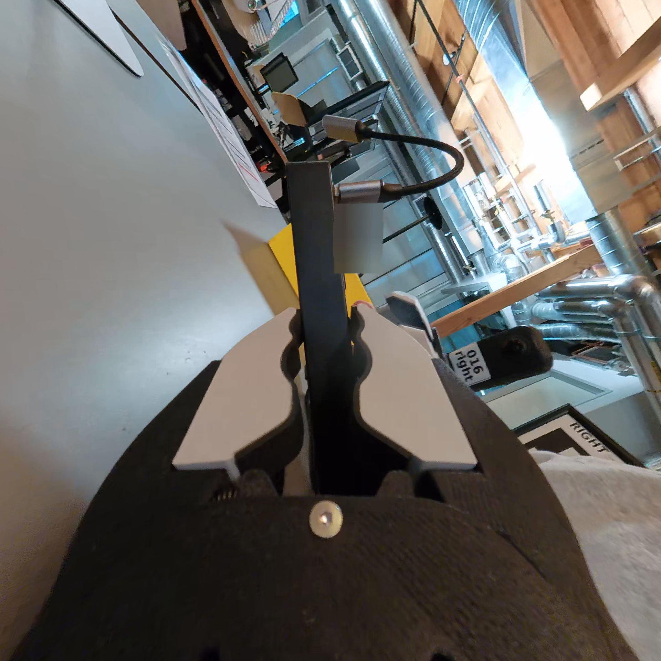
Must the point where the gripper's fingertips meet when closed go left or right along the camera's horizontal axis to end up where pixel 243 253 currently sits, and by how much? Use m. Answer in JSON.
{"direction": "left", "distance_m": 0.102}

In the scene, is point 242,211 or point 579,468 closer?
point 579,468

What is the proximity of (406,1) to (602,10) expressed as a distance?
3.374 meters

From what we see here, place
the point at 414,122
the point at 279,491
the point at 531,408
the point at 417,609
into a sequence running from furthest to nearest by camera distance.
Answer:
the point at 414,122 > the point at 531,408 > the point at 279,491 > the point at 417,609

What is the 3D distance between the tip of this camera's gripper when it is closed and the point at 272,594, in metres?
0.114

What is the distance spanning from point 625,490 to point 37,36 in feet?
1.988

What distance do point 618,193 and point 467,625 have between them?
3152 millimetres

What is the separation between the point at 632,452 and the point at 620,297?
58.54 inches

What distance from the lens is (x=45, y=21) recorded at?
194mm

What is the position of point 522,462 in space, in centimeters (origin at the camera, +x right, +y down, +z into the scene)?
(4.4, 3.0, 6.3)

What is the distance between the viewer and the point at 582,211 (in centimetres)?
222.6

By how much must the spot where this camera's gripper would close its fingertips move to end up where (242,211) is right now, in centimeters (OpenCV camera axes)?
(-13.2, -17.2, 27.6)

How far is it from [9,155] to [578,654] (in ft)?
0.747

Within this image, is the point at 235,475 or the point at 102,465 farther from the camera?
the point at 102,465

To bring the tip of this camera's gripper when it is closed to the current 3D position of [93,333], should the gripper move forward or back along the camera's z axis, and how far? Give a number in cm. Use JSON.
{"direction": "back", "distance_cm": 2.6}

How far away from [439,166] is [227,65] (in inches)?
163.78

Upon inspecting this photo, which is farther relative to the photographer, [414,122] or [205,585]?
[414,122]

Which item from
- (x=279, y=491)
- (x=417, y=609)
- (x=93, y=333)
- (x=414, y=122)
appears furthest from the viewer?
(x=414, y=122)

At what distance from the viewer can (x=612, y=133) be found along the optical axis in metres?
2.485

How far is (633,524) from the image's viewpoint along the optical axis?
0.827ft

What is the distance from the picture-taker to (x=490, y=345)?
26.6 cm

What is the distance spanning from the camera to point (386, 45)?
14.350 ft

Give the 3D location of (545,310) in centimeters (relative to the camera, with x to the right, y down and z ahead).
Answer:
(260.9, -24.9, 337.1)

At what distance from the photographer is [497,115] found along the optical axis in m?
3.744

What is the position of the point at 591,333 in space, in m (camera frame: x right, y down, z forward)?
(2.699, 0.027, 2.870)

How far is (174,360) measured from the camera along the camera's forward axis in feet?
0.500

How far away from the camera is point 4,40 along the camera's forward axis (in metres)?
0.151
